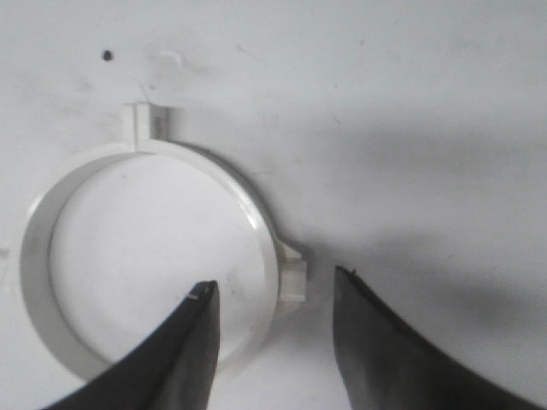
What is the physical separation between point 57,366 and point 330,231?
0.14 metres

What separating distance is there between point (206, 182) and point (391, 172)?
0.08 metres

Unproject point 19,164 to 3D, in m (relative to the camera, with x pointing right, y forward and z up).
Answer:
(-0.120, 0.203, 0.015)

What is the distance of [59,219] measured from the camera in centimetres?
20.3

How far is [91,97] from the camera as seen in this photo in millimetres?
197

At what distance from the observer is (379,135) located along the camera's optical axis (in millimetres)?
187

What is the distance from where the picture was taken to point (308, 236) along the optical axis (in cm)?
19.3

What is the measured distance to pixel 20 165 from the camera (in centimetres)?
20.3

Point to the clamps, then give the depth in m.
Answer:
[150,264], 0.201 m

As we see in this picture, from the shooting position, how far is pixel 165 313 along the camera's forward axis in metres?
0.20

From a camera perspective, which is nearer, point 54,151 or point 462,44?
point 462,44

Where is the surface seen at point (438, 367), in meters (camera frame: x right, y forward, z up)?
(0.028, 0.071, -0.029)

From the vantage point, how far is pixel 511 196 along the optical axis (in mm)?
183

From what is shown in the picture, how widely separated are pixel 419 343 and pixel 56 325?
177mm

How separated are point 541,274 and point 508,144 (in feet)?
0.19

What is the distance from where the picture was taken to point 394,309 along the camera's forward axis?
0.630 ft
